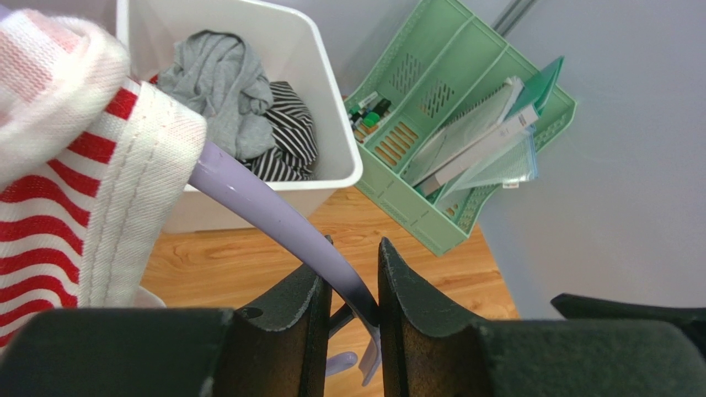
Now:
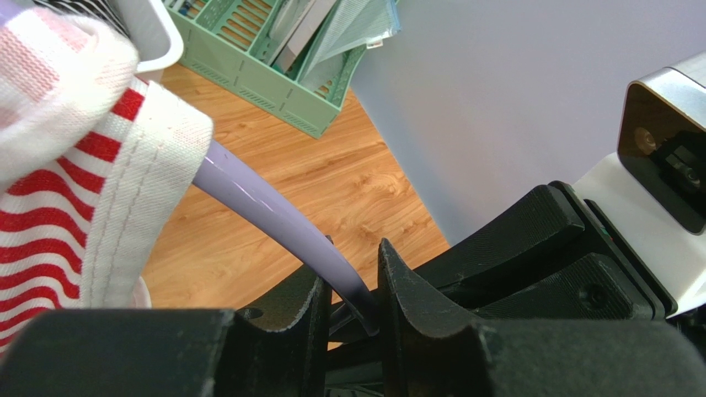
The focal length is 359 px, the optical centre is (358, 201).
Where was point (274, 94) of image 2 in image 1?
[411, 211]
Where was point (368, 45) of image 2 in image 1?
[504, 185]
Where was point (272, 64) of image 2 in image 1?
[415, 186]
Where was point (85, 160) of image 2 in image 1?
moved
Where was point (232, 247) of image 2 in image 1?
[349, 344]
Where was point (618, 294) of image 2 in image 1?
moved
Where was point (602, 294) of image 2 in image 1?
moved
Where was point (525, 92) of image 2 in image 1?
[669, 258]
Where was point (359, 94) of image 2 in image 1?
[480, 220]
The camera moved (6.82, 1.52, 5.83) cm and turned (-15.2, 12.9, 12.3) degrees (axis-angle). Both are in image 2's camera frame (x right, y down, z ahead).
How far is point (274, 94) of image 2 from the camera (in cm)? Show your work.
Same point in image 1: (411, 211)
Lens distortion: small
Without the rotation = (411, 211) rotated by (15.2, -12.9, -12.3) degrees = (321, 112)
Parallax in x = 321 - 274 = 47 px
Pixels from centre = 321 - 358 = -37 px
Depth = (focal length * move right - pixels from centre * move ahead) / parallax = (359 * 6.82 - (-37) * 5.83) / 47 = (2448.38 - (-215.71)) / 47 = 2664.09 / 47 = 56.7 cm
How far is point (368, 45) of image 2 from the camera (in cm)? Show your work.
Same point in image 1: (504, 185)
Lens distortion: small
Without the rotation = (504, 185) rotated by (15.2, -12.9, -12.3) degrees = (405, 68)
Parallax in x = 405 - 368 = 37 px
Pixels from centre = 405 - 358 = 47 px
Depth = (focal length * move right - pixels from centre * move ahead) / parallax = (359 * 6.82 - 47 * 5.83) / 37 = (2448.38 - 274.01) / 37 = 2174.37 / 37 = 58.8 cm
